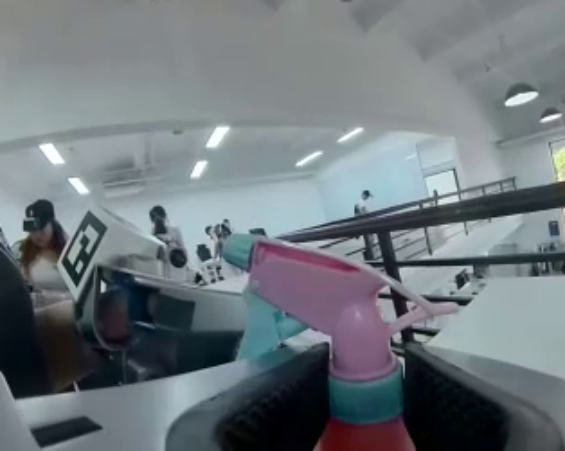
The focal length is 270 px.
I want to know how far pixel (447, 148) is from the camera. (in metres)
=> 5.34 metres.
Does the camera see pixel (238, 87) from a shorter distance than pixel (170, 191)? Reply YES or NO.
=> YES.
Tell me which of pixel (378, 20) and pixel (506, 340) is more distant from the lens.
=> Pixel (378, 20).
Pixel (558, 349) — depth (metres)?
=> 0.30 metres.
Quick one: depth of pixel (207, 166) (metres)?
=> 6.92 metres.
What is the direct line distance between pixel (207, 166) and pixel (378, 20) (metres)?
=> 5.04 metres.
